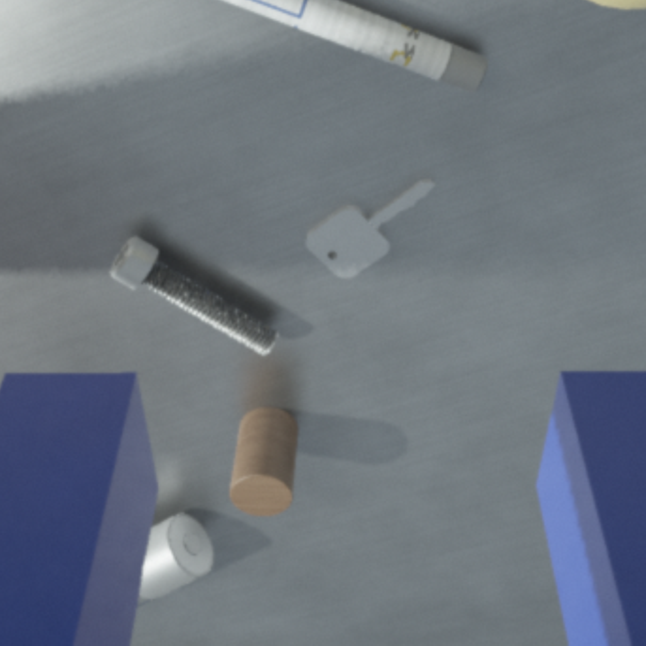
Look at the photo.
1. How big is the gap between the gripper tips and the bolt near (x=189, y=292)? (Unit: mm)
Distance is 286 millimeters.
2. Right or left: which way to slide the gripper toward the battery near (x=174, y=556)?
Going by the photo, left.
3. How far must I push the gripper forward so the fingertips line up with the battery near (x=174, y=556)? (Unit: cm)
Estimated 20.5 centimeters.
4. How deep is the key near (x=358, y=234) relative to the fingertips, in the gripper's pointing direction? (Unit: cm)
Close to 23.3 centimeters.
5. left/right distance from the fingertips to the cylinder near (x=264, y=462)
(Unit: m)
Just about 0.036 meters to the left.
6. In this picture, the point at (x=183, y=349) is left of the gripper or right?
I'd say left.
